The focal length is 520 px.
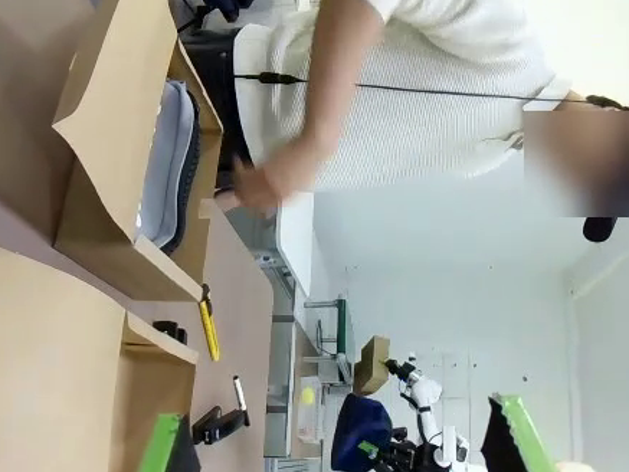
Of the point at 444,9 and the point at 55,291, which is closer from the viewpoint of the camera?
the point at 55,291

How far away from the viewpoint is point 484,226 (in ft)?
13.136

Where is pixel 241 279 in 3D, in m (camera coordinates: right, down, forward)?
(-0.145, 0.086, 1.024)

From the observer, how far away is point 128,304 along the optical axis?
22.70 inches

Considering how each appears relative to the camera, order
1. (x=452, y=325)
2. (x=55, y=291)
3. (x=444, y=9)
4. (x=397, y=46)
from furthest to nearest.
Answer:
(x=452, y=325) > (x=397, y=46) > (x=444, y=9) > (x=55, y=291)

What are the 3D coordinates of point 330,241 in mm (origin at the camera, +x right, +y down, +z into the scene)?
(131, 40, 4303)

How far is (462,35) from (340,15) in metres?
0.208

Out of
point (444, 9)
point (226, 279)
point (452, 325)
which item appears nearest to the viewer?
point (444, 9)

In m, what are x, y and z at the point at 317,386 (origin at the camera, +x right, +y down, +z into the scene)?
(0.014, 0.715, 2.417)

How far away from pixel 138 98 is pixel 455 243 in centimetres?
402.2

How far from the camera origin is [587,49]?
2.721 meters

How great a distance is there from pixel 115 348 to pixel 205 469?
1.588ft

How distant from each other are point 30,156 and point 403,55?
0.602m

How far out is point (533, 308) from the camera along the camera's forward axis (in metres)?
4.283

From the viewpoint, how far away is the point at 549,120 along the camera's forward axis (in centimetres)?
84.4

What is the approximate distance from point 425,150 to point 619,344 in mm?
3401

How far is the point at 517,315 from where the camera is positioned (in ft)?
13.968

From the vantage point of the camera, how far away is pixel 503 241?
13.485ft

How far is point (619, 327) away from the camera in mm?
3426

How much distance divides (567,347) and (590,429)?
769 mm

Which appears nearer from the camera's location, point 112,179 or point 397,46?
point 112,179

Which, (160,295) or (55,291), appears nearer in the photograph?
(55,291)

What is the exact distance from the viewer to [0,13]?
34.8 cm
